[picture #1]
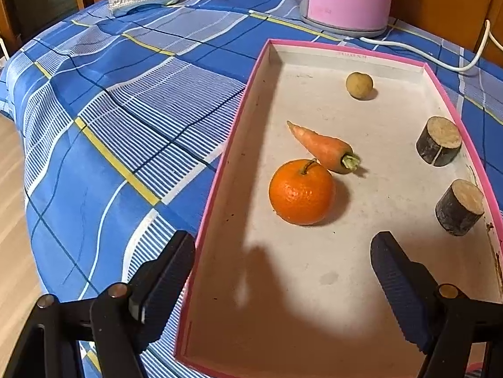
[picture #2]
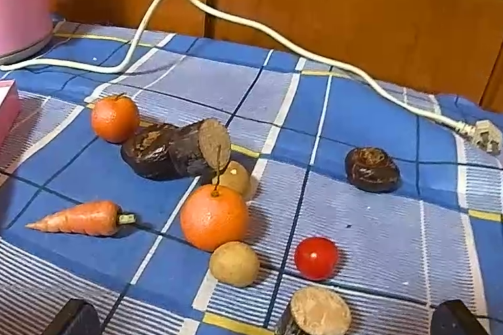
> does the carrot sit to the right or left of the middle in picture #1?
Right.
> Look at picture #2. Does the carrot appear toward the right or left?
Left.
